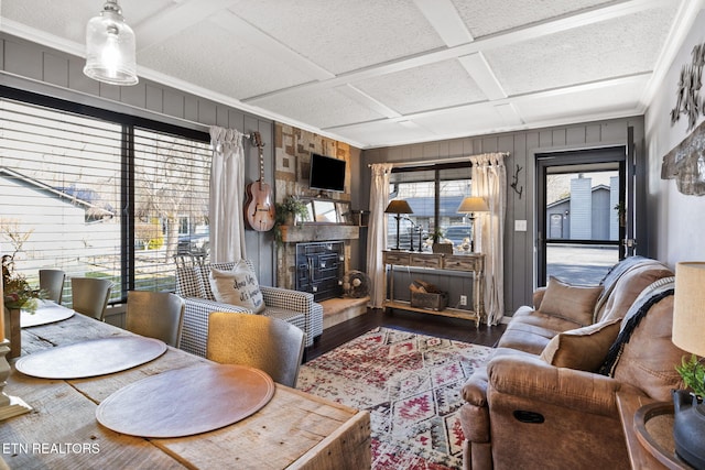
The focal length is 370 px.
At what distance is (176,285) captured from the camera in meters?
3.03

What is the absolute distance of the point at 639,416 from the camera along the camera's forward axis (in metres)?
1.12

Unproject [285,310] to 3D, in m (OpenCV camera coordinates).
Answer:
(-0.60, 0.69, 3.33)

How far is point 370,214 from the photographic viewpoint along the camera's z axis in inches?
218

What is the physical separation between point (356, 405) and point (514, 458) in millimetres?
1149

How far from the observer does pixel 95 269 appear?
278cm

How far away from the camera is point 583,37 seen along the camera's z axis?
232 centimetres

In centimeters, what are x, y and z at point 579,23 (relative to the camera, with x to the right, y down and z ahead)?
(133, -123, 214)

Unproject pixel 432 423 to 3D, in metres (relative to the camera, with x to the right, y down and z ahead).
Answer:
(0.49, 1.16, 2.27)

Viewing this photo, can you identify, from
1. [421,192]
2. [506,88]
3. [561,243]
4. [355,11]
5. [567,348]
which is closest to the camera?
[567,348]

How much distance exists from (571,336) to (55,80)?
346cm

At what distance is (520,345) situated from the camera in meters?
2.34

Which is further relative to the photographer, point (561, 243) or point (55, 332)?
point (561, 243)

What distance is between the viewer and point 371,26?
7.24 feet

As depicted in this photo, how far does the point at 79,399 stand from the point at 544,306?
313 centimetres

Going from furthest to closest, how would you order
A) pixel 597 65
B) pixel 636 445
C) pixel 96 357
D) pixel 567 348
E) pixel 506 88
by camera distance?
pixel 506 88 → pixel 597 65 → pixel 567 348 → pixel 96 357 → pixel 636 445

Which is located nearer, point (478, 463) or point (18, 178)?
point (478, 463)

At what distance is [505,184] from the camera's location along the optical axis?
179 inches

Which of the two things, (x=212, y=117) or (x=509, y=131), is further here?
(x=509, y=131)

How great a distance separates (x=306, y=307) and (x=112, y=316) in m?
1.51

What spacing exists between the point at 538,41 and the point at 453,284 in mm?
3275

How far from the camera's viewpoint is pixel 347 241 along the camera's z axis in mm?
5422

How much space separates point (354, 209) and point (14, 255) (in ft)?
13.0
